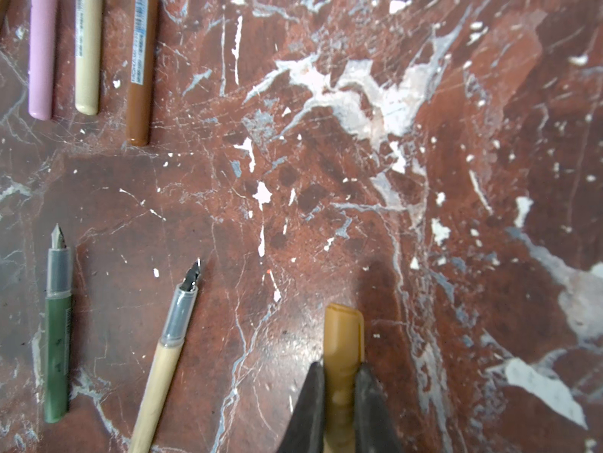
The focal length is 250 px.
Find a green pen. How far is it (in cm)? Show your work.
Pixel: (57, 302)
Endpoints: (54, 422), (60, 230)
Apparent size = sqrt((60 - 54)^2 + (422 - 230)^2) = 192 px
Real size: about 12.1 cm
Distance = focal length * real size / apparent size = 250 * 12.1 / 192 = 15.8 cm
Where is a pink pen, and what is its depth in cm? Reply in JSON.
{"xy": [42, 25], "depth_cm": 17.2}
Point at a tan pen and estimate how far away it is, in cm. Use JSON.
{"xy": [170, 342], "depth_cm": 13.4}
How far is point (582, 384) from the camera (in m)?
0.085
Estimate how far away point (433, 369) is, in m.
0.100
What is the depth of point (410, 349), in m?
0.103
